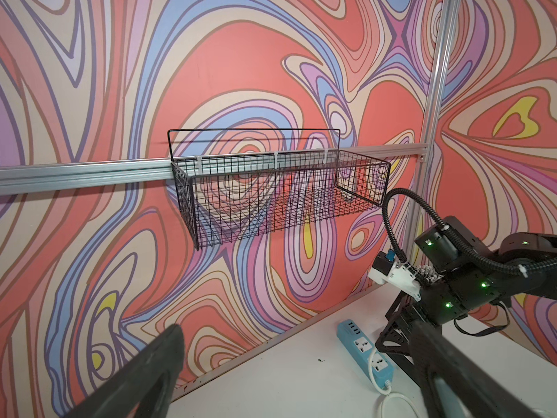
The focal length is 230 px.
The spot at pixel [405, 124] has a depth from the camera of 71 cm.
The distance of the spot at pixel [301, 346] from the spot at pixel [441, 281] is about 39 cm.
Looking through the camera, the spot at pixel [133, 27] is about 37 cm away.
